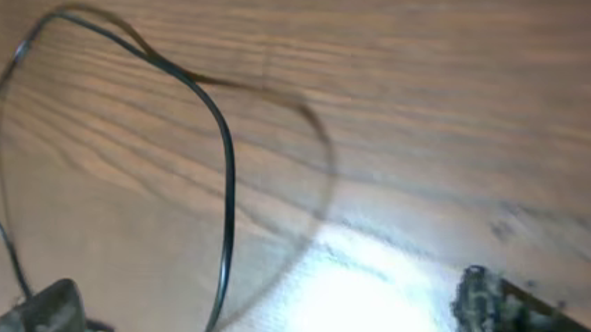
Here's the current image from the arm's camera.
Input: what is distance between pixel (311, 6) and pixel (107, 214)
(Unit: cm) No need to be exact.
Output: 22 cm.
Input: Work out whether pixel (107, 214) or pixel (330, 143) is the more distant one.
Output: Pixel (107, 214).
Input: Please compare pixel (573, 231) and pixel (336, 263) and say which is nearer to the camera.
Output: Pixel (573, 231).
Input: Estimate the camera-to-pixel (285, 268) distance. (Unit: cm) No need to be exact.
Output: 27 cm.
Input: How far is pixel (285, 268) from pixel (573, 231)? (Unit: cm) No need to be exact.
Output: 14 cm.
